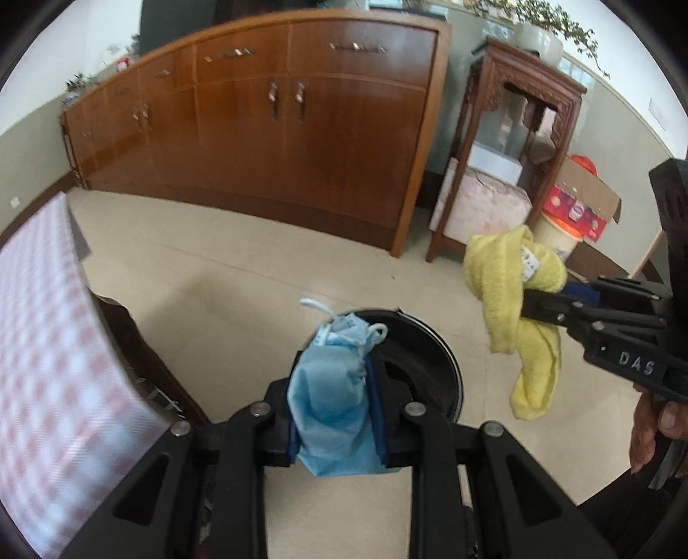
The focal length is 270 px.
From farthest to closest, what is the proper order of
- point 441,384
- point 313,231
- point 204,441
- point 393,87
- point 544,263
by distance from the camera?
point 313,231 > point 393,87 > point 441,384 > point 544,263 > point 204,441

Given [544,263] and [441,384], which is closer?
[544,263]

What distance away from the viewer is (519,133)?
2.429 ft

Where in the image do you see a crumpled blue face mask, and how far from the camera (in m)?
(331, 400), 0.081 m

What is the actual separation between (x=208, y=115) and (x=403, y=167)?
0.692 m

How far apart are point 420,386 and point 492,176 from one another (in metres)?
0.728

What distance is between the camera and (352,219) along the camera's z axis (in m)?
0.853

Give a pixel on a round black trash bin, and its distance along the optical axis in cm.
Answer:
(443, 366), 38.2 cm

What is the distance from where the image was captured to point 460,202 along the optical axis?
717mm

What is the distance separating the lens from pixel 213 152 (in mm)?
801

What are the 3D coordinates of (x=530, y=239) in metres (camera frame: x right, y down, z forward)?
(0.123, -0.034, 0.131)

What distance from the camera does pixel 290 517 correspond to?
1.207 feet

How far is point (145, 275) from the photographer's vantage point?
2.445 ft

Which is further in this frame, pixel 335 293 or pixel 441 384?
pixel 335 293

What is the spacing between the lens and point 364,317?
411 millimetres

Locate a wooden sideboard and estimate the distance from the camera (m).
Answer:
(275, 125), 0.672 m

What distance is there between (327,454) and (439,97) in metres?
0.721

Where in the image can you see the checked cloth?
[47,344]

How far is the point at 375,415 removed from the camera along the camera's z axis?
0.081 meters

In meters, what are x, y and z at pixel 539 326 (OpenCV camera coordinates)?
(0.127, 0.021, 0.128)

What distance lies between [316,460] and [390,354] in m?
0.412
